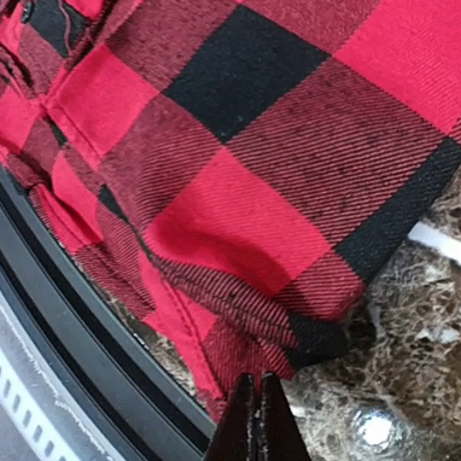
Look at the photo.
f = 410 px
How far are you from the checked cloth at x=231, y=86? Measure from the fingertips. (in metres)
0.082 metres
